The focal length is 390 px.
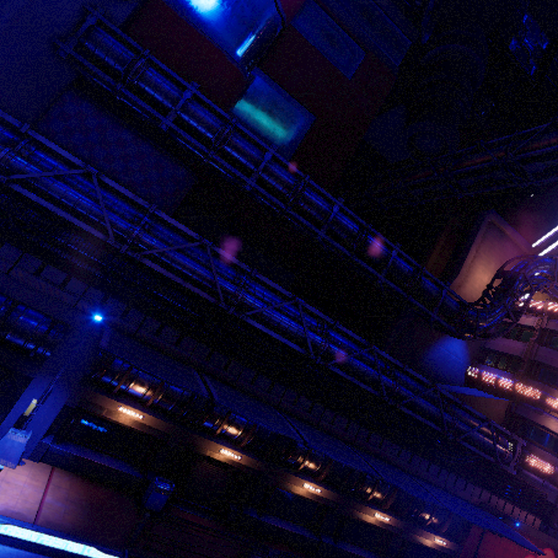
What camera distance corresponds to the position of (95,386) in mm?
17852

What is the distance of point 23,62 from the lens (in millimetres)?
17037

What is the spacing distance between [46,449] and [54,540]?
4.19m

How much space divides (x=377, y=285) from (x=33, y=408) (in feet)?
63.9

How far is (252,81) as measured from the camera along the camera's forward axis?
30.8m

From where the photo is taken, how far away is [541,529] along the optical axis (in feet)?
93.2

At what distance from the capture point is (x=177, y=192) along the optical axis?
21.4 meters

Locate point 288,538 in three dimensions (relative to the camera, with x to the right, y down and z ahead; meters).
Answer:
(0.60, 12.97, 20.97)

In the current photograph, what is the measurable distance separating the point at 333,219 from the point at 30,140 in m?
14.9

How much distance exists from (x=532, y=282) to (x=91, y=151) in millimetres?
32610

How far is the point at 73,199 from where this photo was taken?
15240mm

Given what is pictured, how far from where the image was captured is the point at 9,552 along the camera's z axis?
40.9ft

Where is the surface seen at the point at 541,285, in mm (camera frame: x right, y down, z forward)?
(20891, 485, 29591)

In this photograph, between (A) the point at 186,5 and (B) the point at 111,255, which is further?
(A) the point at 186,5

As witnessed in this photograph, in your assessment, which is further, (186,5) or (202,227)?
(202,227)

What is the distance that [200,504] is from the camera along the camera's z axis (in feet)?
65.2

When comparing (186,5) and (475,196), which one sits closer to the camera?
(186,5)

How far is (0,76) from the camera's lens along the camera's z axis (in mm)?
16648

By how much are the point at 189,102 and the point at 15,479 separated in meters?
17.2

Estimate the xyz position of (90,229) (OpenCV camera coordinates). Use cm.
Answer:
(-708, -197, 1555)

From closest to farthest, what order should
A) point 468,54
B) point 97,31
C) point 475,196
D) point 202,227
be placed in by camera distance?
point 97,31 < point 202,227 < point 468,54 < point 475,196

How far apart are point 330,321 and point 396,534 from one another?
14.2 meters

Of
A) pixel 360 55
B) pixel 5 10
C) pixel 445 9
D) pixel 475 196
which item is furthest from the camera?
pixel 475 196
